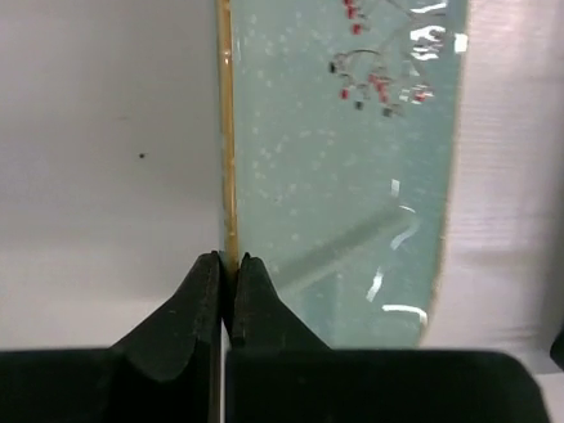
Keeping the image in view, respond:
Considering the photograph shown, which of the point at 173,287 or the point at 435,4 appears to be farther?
the point at 173,287

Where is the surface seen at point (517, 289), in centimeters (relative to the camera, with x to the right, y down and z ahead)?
(15.5, 5.2, 34.0)

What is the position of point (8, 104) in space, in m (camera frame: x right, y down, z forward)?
(-0.141, -0.055, 0.252)

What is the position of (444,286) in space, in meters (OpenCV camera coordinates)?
(0.105, 0.048, 0.331)

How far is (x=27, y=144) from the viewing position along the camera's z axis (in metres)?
0.261

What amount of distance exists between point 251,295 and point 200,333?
2.3cm

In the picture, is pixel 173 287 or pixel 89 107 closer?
pixel 89 107

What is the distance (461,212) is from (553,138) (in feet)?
0.223

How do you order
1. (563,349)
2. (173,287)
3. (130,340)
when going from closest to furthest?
(130,340) < (173,287) < (563,349)

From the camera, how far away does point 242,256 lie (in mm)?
141

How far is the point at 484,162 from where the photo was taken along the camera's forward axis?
303 millimetres

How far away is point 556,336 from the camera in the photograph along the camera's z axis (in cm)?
36.0

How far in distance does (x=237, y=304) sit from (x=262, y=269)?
0.094 feet

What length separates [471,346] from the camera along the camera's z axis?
0.353 m

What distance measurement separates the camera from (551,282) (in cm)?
34.2

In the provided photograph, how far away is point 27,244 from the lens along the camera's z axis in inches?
11.06

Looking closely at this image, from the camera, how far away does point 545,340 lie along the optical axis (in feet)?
1.180

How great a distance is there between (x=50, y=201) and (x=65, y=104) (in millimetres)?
55

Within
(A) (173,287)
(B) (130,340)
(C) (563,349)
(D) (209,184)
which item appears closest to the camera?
(B) (130,340)

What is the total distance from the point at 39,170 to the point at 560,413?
402 mm

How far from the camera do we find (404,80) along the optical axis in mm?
258

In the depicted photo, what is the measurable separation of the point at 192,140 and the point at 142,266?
83 mm

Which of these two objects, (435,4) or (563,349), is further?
(563,349)
